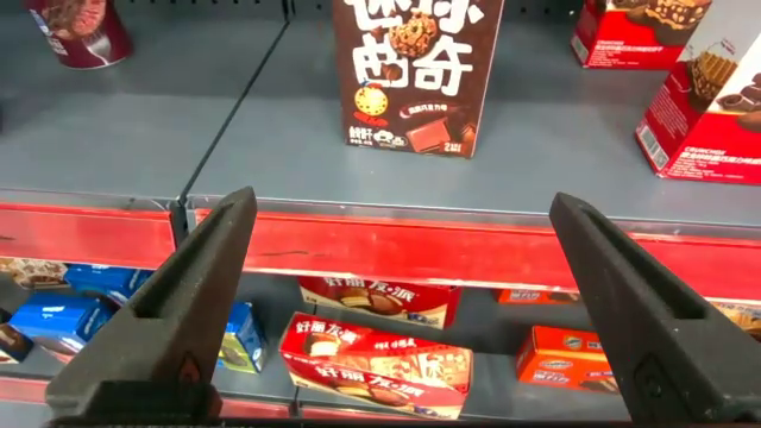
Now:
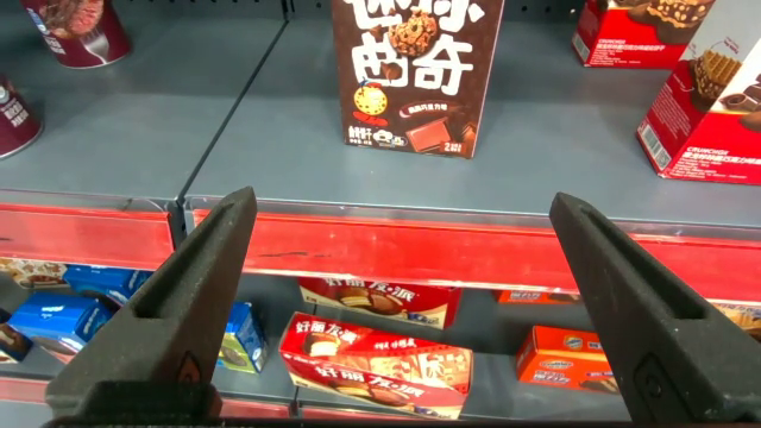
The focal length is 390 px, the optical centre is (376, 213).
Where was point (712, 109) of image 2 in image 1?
[709, 110]
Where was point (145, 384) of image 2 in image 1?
on the gripper
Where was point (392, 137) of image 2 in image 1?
[393, 137]
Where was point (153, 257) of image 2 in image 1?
[155, 256]
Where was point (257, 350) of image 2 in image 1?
[257, 350]
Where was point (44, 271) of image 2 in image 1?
[45, 272]
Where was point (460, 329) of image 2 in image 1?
[460, 329]
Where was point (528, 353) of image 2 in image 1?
[528, 353]
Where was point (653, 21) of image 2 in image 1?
[651, 23]
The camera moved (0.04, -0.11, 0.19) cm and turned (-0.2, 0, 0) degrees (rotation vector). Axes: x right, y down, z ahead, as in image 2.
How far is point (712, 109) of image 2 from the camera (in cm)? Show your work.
In image 1: (709, 110)
Lens distortion: small
Corrected for the turn = (709, 110) rotated by (0.2, 0, 0) degrees = (709, 109)
Parallax in x = 709 - 712 = -3 px, too small to triangulate
Depth by eye ≈ 20.5 cm
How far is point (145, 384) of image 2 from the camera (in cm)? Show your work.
In image 1: it moves with the camera, so can't triangulate
Depth by eye ≈ 6.1 cm
